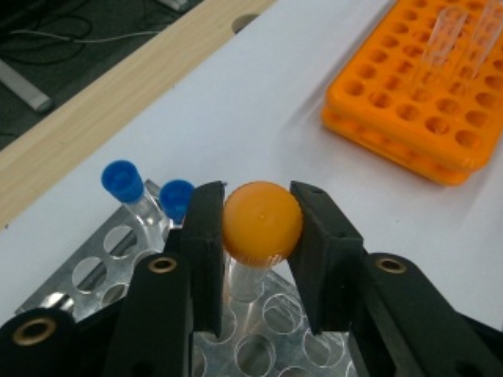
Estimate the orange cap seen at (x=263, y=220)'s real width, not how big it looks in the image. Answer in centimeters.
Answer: Around 1.9 cm, I'd say.
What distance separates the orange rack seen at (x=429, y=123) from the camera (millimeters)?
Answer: It's about 257 mm away.
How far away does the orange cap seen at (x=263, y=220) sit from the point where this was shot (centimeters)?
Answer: 8.0 cm, roughly.
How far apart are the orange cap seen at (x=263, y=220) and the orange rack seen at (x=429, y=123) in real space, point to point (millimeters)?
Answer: approx 236 mm
